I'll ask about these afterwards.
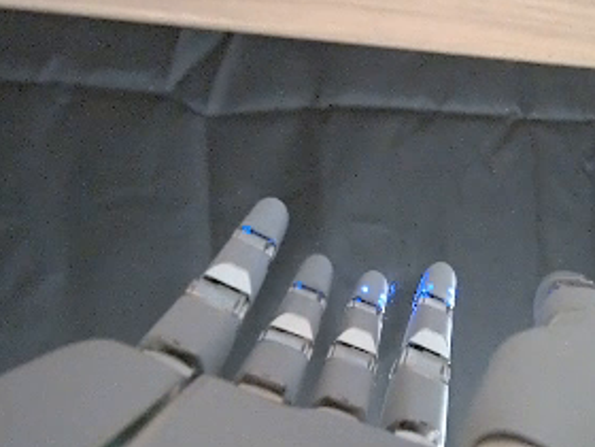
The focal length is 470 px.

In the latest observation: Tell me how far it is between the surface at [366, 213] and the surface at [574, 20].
The distance of the surface at [366, 213] from the surface at [574, 20] is about 210 millimeters.
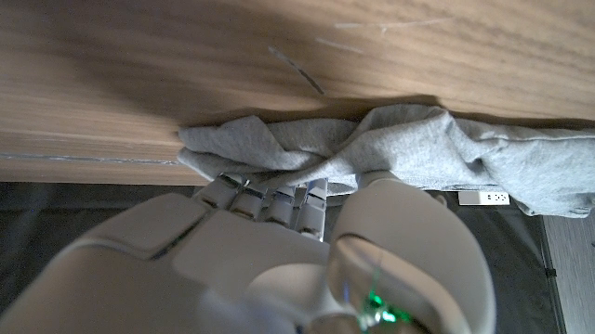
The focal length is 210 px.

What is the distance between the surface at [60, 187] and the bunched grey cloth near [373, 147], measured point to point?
Taking depth into account, the surface at [60, 187] and the bunched grey cloth near [373, 147] are 595 millimeters apart.
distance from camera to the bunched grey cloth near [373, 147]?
The distance from the camera to the bunched grey cloth near [373, 147] is 99 millimeters.
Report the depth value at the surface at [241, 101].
From where the picture was taken, the surface at [241, 101] is about 102 millimeters away.
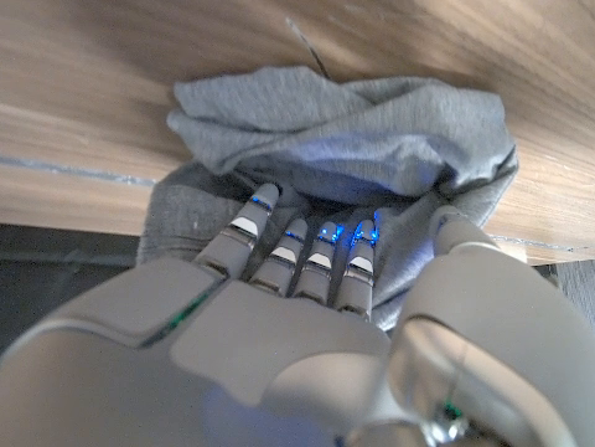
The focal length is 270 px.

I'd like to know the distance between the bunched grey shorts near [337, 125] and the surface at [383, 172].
The bunched grey shorts near [337, 125] and the surface at [383, 172] are 29 millimeters apart.
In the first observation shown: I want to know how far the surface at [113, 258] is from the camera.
Judging by eye, the surface at [113, 258] is 388 millimeters from the camera.
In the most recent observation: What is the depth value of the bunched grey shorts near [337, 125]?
From where the picture was taken, the bunched grey shorts near [337, 125] are about 111 millimeters away.
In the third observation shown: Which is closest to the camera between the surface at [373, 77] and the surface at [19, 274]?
The surface at [373, 77] and the surface at [19, 274] differ in depth, and the closer of them is the surface at [373, 77].
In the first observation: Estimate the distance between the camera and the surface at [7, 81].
The distance from the camera to the surface at [7, 81] is 398 millimeters.
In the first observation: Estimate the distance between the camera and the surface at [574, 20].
Measured from the camera, the surface at [574, 20] is 350 millimeters away.
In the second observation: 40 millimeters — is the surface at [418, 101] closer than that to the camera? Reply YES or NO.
NO.
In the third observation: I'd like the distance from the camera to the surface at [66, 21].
The camera depth at the surface at [66, 21] is 123 millimeters.
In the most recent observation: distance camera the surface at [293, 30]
The depth of the surface at [293, 30] is 114 millimeters.
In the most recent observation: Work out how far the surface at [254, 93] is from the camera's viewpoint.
The surface at [254, 93] lies at roughly 117 millimeters from the camera.
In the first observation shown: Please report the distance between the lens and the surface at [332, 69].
Looking through the camera, the surface at [332, 69] is about 409 millimeters away.
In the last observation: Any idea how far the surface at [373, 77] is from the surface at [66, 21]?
The distance from the surface at [373, 77] to the surface at [66, 21] is 125 millimeters.
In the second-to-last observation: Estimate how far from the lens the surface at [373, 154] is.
The range from the camera to the surface at [373, 154] is 101 millimeters.
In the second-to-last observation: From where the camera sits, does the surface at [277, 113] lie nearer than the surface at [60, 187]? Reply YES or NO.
YES.
